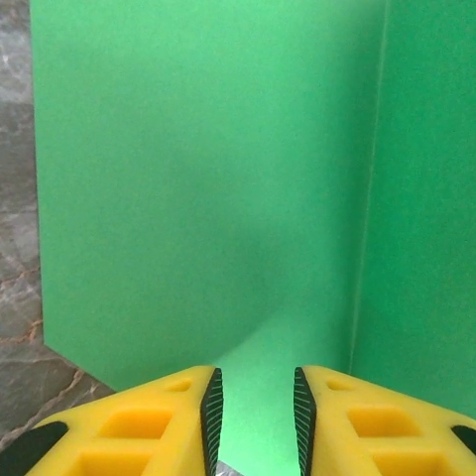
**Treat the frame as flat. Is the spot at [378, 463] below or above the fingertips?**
Below.

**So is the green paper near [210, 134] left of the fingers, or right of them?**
Left.

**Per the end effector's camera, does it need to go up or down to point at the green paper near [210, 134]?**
Up.

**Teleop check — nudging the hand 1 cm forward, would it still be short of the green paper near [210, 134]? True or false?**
True.

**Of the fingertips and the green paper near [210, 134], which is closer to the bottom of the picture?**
The fingertips.

